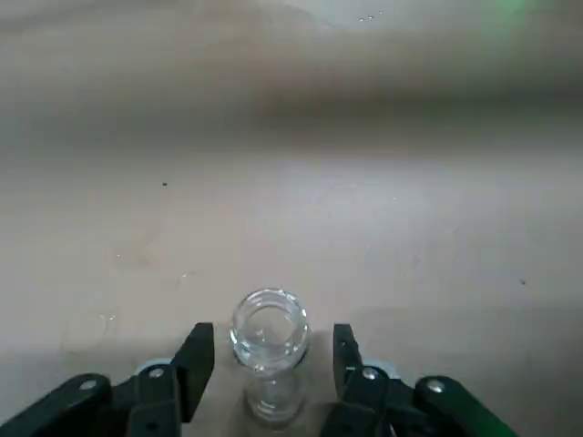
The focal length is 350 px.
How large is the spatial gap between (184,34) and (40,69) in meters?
0.148

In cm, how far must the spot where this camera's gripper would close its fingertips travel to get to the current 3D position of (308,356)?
2.5

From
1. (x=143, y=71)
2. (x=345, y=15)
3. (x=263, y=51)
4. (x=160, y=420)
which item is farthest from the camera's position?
(x=345, y=15)

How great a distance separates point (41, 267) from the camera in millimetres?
203

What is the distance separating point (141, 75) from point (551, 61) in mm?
407

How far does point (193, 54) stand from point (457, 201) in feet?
0.967

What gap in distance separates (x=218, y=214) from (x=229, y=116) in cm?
10.8

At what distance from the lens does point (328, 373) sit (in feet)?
0.543

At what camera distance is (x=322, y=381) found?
0.536ft

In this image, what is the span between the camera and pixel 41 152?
266 mm

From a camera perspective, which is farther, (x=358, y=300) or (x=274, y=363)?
(x=358, y=300)

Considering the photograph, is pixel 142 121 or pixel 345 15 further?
pixel 345 15

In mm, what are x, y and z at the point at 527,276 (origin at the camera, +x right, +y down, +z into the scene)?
(133, 30, 198)

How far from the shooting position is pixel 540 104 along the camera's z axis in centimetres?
30.5

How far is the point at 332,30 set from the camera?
39.7 cm

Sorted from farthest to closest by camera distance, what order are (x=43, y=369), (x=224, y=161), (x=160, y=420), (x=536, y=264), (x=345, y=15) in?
(x=345, y=15) → (x=224, y=161) → (x=536, y=264) → (x=43, y=369) → (x=160, y=420)

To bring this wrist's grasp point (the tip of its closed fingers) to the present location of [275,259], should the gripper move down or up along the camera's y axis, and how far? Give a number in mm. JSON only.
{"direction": "up", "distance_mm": 30}

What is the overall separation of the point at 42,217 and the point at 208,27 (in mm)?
290

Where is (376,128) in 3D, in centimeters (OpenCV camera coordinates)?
(6.7, -7.6, 28.3)

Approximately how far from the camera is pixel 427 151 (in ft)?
0.871

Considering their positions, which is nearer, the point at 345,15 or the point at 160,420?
the point at 160,420

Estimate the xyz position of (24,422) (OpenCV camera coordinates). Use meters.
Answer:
(-0.065, 0.048, 0.084)

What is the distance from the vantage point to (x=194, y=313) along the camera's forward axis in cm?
18.5

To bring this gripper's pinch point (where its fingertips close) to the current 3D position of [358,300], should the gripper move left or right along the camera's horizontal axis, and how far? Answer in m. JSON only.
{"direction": "right", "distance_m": 0.043}

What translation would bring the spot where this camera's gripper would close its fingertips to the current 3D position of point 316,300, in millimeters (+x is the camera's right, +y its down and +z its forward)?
(21, -9, 33)

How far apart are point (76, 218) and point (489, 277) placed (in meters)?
0.254

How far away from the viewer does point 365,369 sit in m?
0.106
